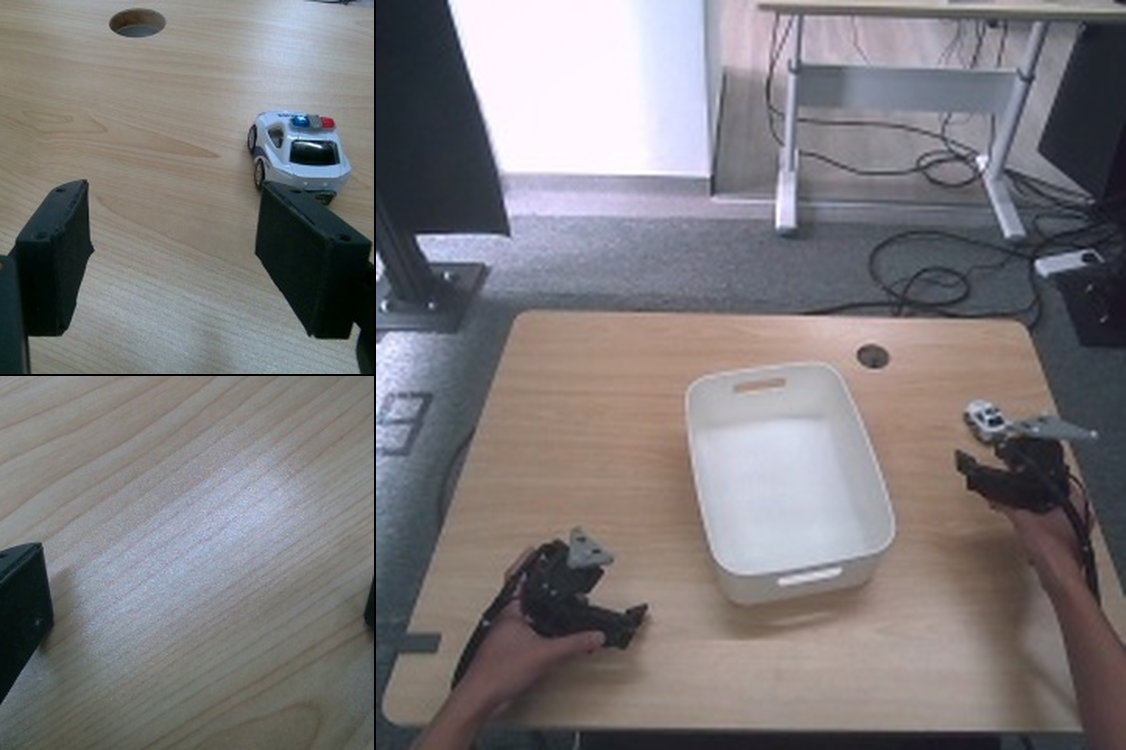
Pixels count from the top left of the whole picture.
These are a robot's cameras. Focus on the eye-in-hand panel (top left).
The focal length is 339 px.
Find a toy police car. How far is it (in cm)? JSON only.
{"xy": [299, 151], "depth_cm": 16.3}
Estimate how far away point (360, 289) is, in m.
0.071
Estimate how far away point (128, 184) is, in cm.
19.1
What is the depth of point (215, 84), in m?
0.241
